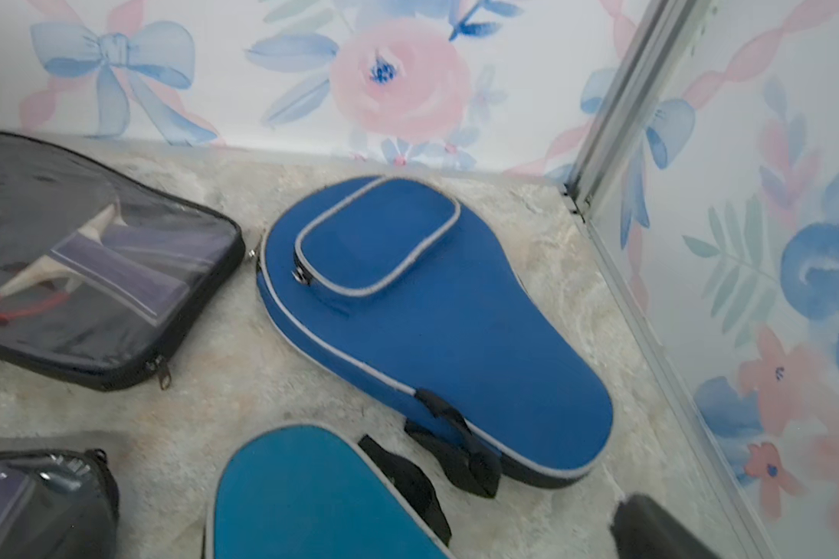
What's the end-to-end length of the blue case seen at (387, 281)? 12.1in
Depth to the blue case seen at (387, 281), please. 16.3in
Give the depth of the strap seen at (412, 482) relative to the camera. 13.2in
